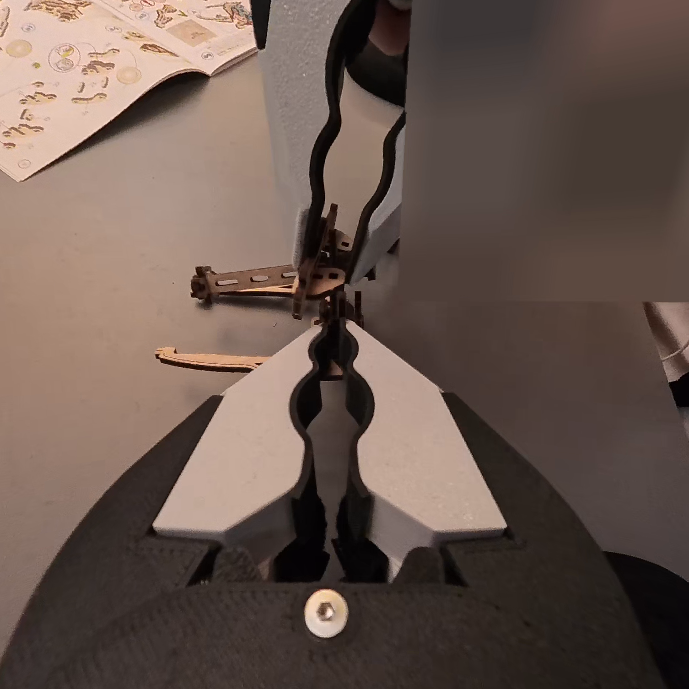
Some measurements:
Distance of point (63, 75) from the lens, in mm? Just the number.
238

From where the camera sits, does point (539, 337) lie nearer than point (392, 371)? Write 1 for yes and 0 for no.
0

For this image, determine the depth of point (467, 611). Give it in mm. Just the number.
49

